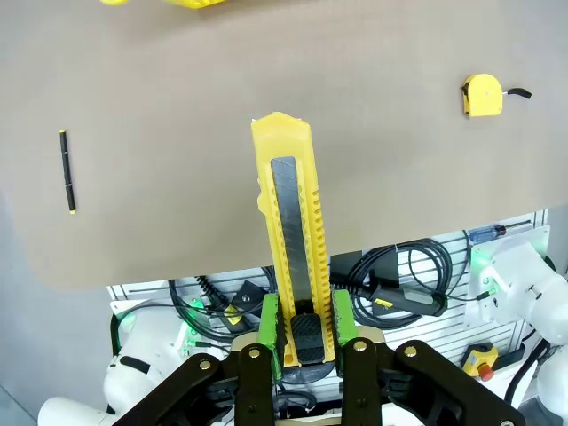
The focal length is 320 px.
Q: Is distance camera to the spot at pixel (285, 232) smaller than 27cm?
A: yep
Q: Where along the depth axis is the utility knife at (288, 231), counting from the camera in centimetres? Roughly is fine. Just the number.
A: 12
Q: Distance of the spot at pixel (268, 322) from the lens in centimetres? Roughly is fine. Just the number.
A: 12
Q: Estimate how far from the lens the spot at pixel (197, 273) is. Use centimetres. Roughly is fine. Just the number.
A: 47
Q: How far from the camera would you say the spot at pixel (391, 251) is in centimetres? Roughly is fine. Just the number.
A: 59
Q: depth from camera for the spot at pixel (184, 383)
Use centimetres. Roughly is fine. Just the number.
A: 9
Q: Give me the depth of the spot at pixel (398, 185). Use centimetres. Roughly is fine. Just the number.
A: 41
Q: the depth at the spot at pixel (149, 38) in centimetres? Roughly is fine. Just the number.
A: 35
